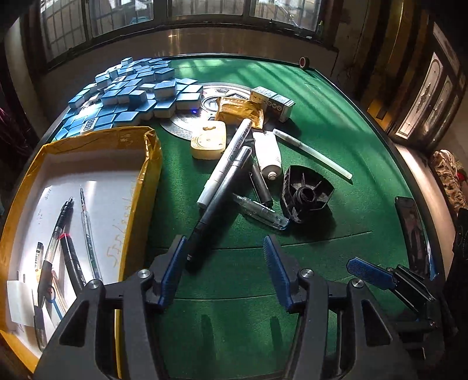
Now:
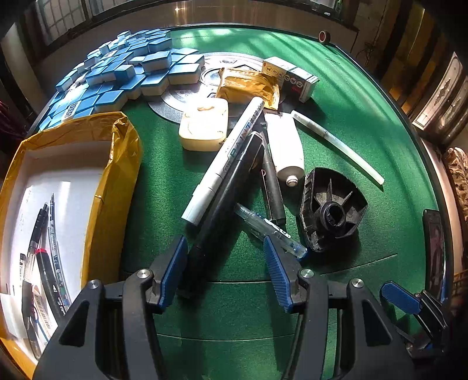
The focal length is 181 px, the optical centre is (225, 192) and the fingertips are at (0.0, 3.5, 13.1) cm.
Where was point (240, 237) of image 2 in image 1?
[237, 216]
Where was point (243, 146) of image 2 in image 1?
[238, 154]
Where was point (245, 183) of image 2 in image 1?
[239, 179]
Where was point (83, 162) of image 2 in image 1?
[109, 166]
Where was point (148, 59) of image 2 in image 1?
[158, 87]
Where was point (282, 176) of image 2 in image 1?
[265, 172]
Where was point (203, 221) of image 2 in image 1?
[208, 207]
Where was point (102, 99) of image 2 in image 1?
[120, 118]
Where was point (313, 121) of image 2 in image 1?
[290, 136]
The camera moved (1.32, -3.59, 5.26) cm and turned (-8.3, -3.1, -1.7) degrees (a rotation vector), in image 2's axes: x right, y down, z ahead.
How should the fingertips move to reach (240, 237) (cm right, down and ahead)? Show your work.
Match in image 1: (237, 216)
Lens distortion: small
With the camera's turn undone = (237, 216) rotated by (8.3, 3.1, 1.7) degrees = (246, 190)
Disparity in y = 190 − 237 = -47 px
Pixels from centre = 190 − 192 = -2 px
Depth = (focal length × move down − pixels from centre × move ahead) / disparity = (181 × (-3.59) − (-2) × 5.26) / (-47) = (-649.79 − (-10.52)) / (-47) = -639.27 / (-47) = 13.6 cm
Right of the camera = (x − centre x) × depth / focal length = (240 − 225) × 13.6 / 181 = 1.1 cm
Down from the camera = (y − centre y) × depth / focal length = (237 − 192) × 13.6 / 181 = 3.4 cm
Offset = (right, down, depth) − fingertips = (1.1, 3.4, 13.6) − (0.0, 3.5, 13.1) = (1.1, -0.1, 0.5) cm
Between the fingers? maybe
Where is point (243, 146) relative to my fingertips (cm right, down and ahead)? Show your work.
Match in image 1: (238, 154)
Lens distortion: small
With the camera's turn undone = (238, 154) rotated by (8.3, 3.1, 1.7) degrees = (250, 126)
Disparity in y = 126 − 146 = -20 px
Pixels from centre = 126 − 192 = -66 px
Depth = (focal length × move down − pixels from centre × move ahead) / disparity = (181 × (-3.59) − (-66) × 5.26) / (-20) = (-649.79 − (-347.16)) / (-20) = -302.63 / (-20) = 15.1 cm
Right of the camera ≈ 1.6 cm
Down from the camera ≈ -4.0 cm
Offset = (right, down, depth) − fingertips = (1.6, -4.0, 15.1) − (0.0, 3.5, 13.1) = (1.6, -7.5, 2.0) cm
Between the fingers? no
